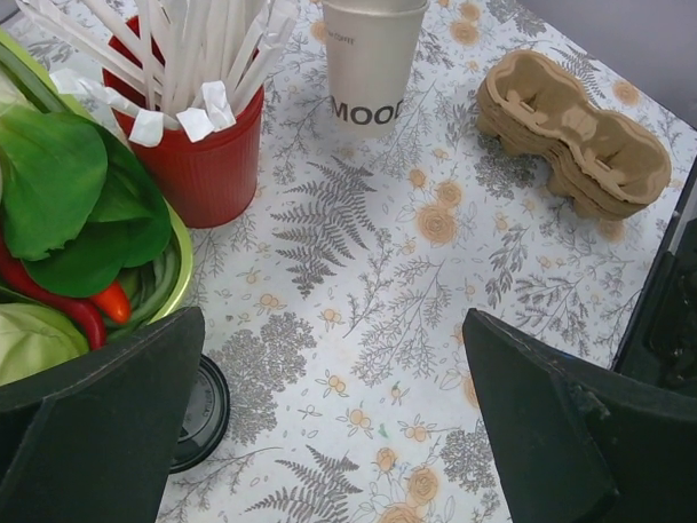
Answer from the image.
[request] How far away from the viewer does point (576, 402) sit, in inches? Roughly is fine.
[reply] roughly 3 in
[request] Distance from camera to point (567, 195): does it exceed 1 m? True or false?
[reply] false
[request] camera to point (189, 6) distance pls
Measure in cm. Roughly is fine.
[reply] roughly 25 cm
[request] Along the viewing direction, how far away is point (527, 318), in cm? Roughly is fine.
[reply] roughly 47 cm
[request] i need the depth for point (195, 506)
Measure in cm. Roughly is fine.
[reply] roughly 35 cm
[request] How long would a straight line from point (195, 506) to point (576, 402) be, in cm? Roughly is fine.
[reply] roughly 35 cm
